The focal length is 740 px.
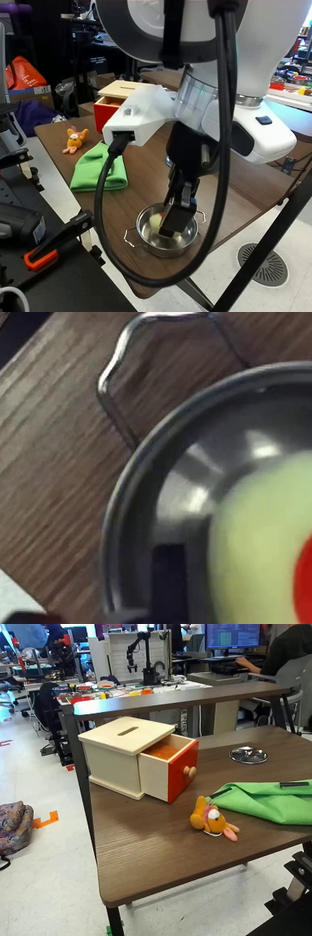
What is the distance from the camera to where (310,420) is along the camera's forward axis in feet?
0.594

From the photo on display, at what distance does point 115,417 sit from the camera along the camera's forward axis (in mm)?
191

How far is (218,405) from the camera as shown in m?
0.176

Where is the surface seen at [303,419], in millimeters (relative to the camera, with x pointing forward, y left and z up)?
(181, -36, 12)

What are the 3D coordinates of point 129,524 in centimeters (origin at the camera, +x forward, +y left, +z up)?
(18.3, 0.6, -1.4)

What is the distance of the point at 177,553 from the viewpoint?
155 millimetres

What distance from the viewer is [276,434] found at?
183mm

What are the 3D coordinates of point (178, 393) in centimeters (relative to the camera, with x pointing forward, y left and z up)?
(21.1, -0.7, 2.1)

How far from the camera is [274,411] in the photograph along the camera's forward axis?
17.9cm

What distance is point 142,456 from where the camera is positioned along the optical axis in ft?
0.583

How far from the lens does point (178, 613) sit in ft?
0.431

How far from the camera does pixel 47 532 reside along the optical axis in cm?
21.6
